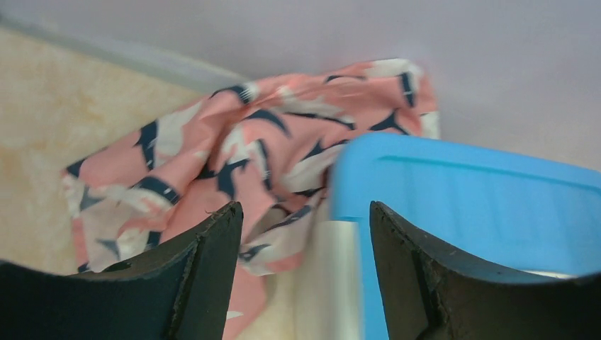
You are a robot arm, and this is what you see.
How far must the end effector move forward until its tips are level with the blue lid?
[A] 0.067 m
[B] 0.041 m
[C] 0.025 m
A

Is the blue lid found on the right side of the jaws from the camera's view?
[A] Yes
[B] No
A

